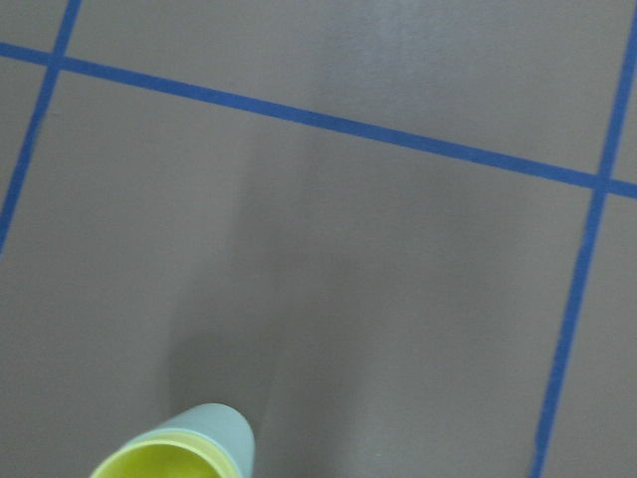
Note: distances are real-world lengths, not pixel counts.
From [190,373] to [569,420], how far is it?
0.263m

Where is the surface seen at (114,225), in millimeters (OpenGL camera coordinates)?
(-146, 8, -329)

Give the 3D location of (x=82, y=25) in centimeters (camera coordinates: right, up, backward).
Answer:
(-17.6, 15.7, -34.0)

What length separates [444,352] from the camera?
31.8 centimetres

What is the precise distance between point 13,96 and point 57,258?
12.6 centimetres

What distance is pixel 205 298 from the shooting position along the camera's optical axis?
1.062 ft

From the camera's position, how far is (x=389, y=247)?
0.324m

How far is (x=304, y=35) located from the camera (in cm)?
33.5

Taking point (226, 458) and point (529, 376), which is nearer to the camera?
point (226, 458)

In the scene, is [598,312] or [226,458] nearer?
[226,458]

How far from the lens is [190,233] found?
0.327 m

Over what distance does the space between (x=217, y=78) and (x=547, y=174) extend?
0.809 feet

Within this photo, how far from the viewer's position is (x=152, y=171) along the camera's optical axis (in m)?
0.331

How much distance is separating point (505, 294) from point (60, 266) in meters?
0.315

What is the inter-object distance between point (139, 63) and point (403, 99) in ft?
0.638

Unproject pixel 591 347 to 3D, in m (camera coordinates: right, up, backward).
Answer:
(0.189, -0.076, -0.316)

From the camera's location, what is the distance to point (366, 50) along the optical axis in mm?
333

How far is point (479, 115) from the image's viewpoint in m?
0.328

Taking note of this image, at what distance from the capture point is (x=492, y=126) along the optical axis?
0.328m
